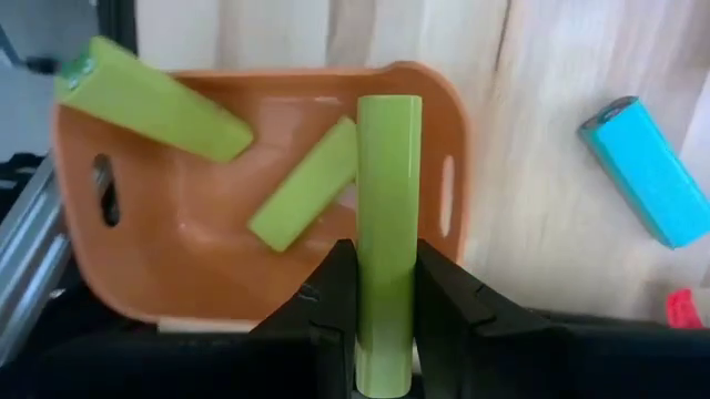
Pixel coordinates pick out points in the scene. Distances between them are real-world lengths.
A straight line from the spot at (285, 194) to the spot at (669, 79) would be 18.8 centimeters long.
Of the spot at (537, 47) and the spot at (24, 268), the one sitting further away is the spot at (537, 47).
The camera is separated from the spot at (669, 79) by 16.6 centimeters.
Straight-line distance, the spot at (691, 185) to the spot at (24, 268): 28.9 centimeters.
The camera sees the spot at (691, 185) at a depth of 16.5 centimeters.
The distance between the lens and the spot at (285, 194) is 17.7 centimeters.
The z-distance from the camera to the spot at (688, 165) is 17.5 centimeters.
